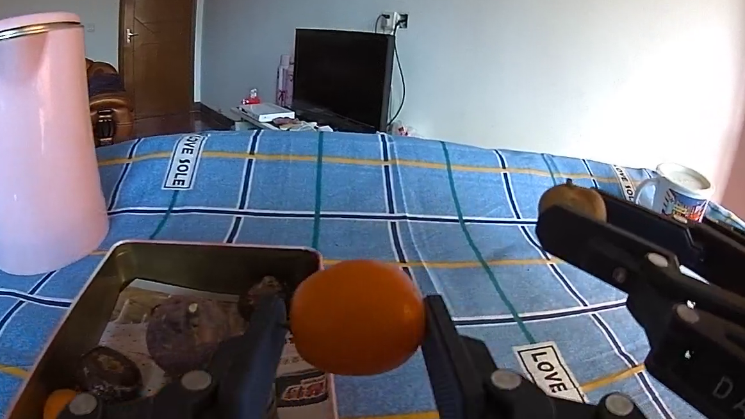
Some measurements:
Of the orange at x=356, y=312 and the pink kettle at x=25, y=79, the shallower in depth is the orange.
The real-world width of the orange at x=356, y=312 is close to 3.7 centimetres.
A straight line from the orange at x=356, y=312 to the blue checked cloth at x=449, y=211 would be 34.0 centimetres long.
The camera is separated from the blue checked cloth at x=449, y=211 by 42.3 centimetres.
